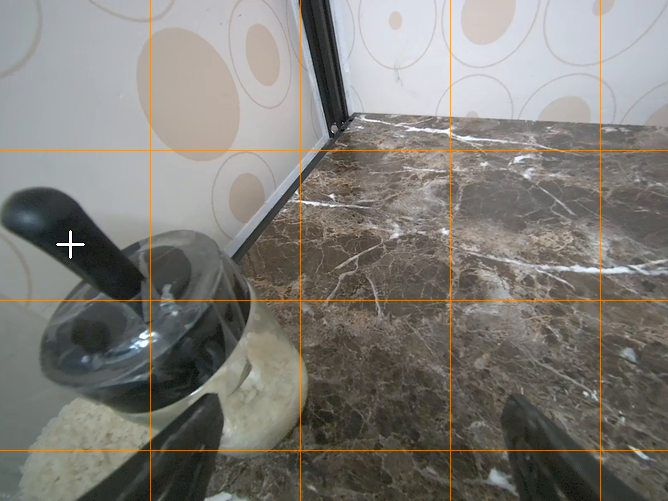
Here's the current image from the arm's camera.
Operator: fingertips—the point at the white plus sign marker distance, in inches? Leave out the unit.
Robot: 3.9
